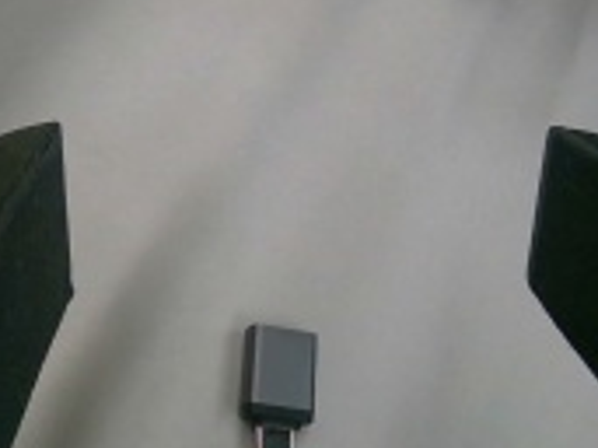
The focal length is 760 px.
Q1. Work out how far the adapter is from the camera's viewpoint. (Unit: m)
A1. 0.156 m.

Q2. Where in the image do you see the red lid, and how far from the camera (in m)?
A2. No red lid in this image.

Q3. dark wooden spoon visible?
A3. Nope.

